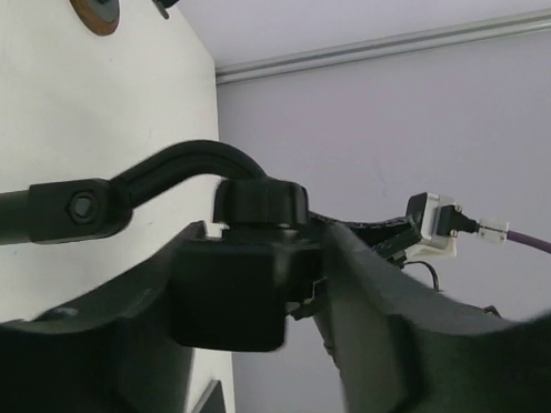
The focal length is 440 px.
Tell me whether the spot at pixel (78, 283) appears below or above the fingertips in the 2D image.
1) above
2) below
2) below
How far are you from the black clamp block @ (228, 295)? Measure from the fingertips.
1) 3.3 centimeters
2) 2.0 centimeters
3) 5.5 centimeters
3) 5.5 centimeters
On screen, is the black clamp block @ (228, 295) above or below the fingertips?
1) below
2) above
1) below
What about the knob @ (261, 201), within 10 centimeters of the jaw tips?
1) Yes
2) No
1) Yes
